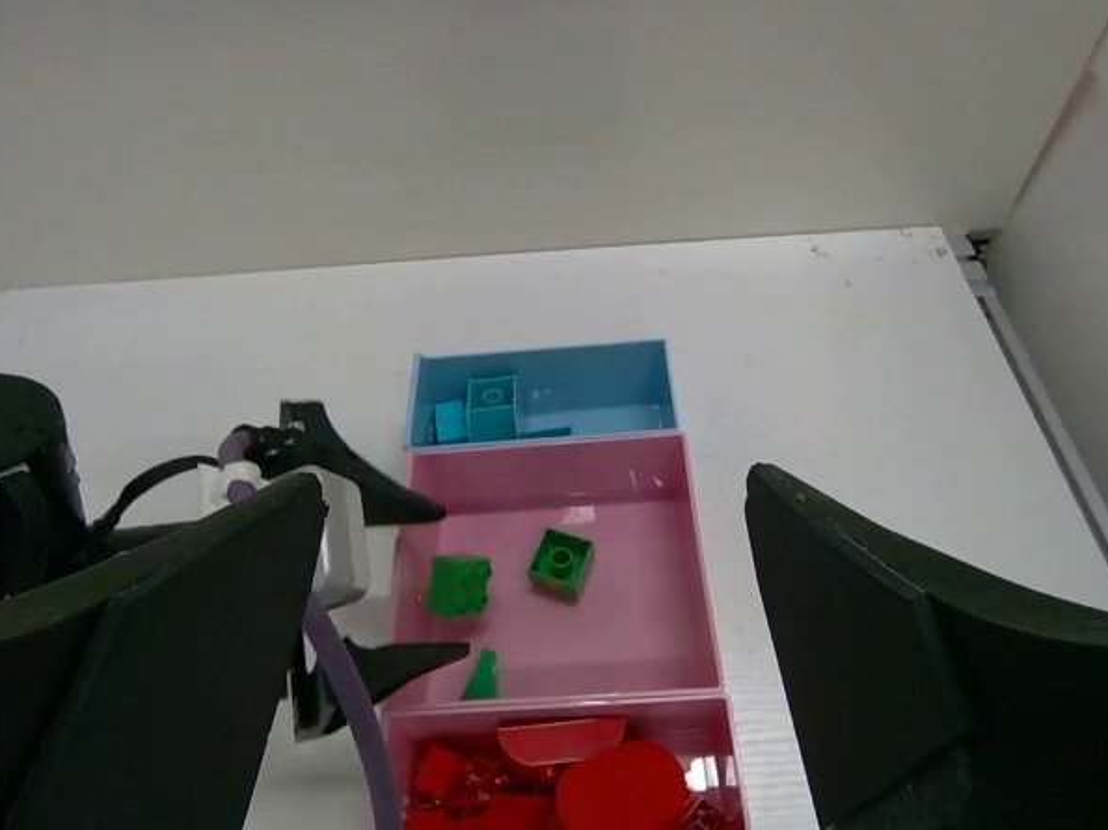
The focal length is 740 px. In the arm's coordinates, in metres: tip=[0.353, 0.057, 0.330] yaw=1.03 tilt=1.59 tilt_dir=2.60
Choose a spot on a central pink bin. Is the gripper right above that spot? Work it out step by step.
Central pink bin: pixel (635, 635)
Spot straight below the gripper: (600, 778)
Offset right in the picture ≈ 0.021 m
Offset up in the picture ≈ 0.091 m
Picture right, in the arm's axes = (cos(yaw), sin(yaw)) = (cos(1.03), sin(1.03)) = (0.515, 0.857)
Picture up, in the arm's axes = (-sin(yaw), cos(yaw)) = (-0.857, 0.515)
Move = offset right · picture right + offset up · picture up = 0.021 · (0.515, 0.857) + 0.091 · (-0.857, 0.515) = (-0.067, 0.065) m
New position = tip + move = (0.353, 0.057) + (-0.067, 0.065) = (0.286, 0.122) m
Distance to move = √((-0.067)² + 0.065²) = 0.093 m
Lined up (within 0.02 m)? 0.093 ≥ 0.02, so no
